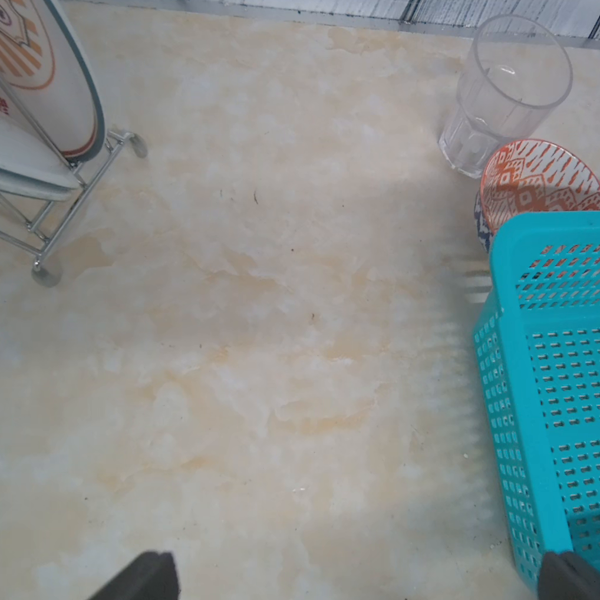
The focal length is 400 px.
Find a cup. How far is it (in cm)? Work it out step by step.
Pixel: (507, 117)
Opposite edges: (458, 82), (547, 115)
Size in the image = √((547 − 458)² + (115 − 82)²) = 95 px
Real size ≈ 7.1 cm
Distance from the camera = focal length × real size ÷ size in the image = 400 × 7.1 ÷ 95 = 29.9 cm
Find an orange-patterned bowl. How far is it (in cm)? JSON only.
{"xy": [534, 178], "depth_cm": 33.8}
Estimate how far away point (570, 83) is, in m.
0.303
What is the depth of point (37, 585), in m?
0.236
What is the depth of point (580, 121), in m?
0.422
